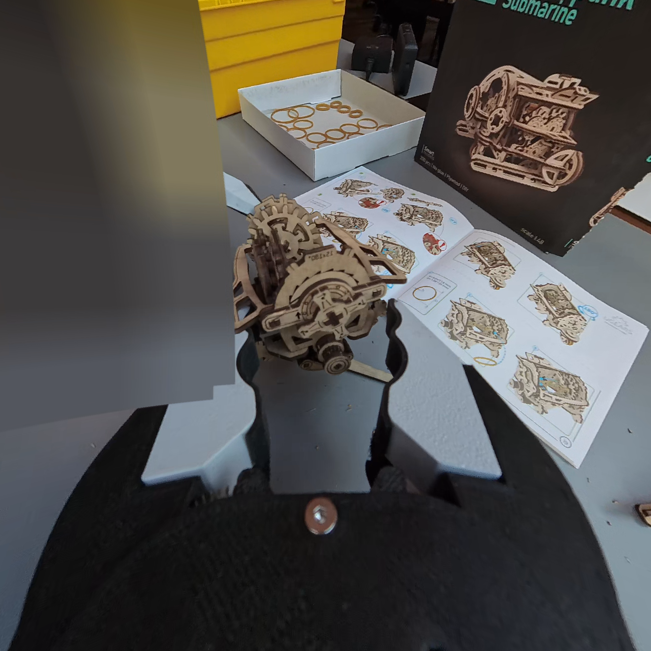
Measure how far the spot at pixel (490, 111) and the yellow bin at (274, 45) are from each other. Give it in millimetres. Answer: 312 mm or so.
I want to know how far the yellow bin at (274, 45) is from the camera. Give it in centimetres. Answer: About 36.7 cm from the camera.
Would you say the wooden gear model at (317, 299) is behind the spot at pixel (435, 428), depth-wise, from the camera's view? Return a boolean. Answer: True
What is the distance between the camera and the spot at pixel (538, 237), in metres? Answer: Its depth is about 0.251 m.
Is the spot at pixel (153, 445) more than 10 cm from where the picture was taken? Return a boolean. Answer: False
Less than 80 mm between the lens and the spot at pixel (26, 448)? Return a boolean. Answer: False
